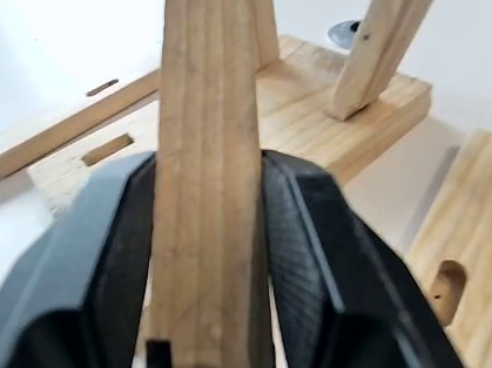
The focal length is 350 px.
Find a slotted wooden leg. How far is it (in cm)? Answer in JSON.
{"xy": [210, 301], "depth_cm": 7.9}
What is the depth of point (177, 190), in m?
0.091
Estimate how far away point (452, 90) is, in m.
0.257
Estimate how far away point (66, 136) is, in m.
0.284
